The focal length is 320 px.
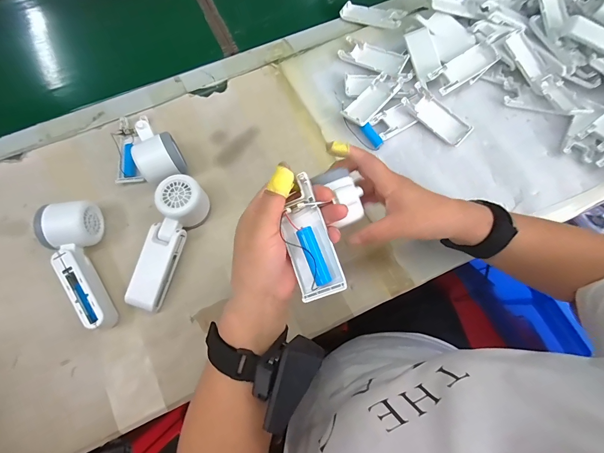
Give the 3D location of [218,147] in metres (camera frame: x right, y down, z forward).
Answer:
(-0.122, -0.116, 0.457)

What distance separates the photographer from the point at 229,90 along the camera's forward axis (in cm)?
48.0

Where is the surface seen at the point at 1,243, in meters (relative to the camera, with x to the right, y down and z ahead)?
(-0.397, 0.022, 0.412)

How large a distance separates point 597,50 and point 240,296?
61.2 centimetres

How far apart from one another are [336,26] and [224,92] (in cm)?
22.3

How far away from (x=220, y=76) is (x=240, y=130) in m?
0.108

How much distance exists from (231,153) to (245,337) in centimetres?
28.3

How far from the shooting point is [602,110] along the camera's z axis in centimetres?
46.7

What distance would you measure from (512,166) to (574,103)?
14.3 centimetres

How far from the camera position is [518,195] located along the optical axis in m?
0.447

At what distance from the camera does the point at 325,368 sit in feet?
1.528

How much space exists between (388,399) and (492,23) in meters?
0.546

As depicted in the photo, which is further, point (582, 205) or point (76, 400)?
point (582, 205)

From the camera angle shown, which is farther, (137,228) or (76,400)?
(137,228)

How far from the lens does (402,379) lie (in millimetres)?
289

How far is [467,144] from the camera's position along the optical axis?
1.506ft

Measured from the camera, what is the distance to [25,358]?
0.366 metres

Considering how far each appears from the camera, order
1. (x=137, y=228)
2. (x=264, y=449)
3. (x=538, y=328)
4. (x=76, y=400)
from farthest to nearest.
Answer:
(x=538, y=328), (x=137, y=228), (x=76, y=400), (x=264, y=449)

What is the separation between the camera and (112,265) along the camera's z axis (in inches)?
16.05

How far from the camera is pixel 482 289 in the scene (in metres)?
0.625

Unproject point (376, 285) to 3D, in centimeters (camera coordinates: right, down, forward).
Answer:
(9.7, 7.7, 41.4)

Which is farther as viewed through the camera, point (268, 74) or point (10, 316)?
point (268, 74)

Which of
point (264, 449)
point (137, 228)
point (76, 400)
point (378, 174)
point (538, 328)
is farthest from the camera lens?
point (538, 328)
